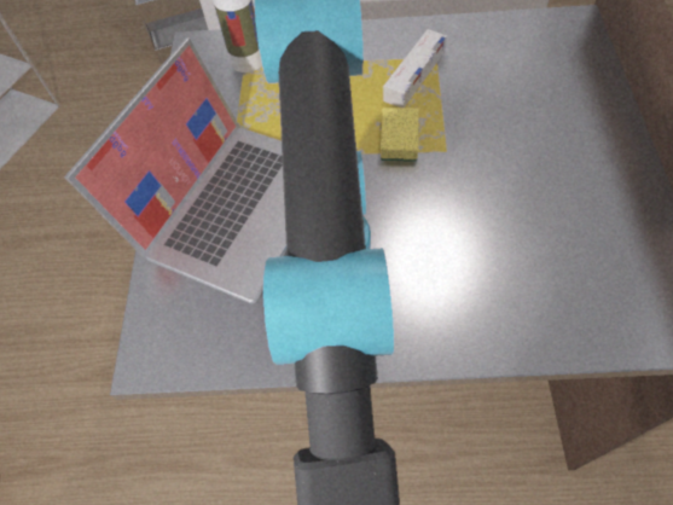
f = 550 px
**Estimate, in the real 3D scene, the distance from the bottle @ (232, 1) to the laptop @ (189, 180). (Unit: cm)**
36

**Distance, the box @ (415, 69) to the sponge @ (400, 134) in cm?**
17

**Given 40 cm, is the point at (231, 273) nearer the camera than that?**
No

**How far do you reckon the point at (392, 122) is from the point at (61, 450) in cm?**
142

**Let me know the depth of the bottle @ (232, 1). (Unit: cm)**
107

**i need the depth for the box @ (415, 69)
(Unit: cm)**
113

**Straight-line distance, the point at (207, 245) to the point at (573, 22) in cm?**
95

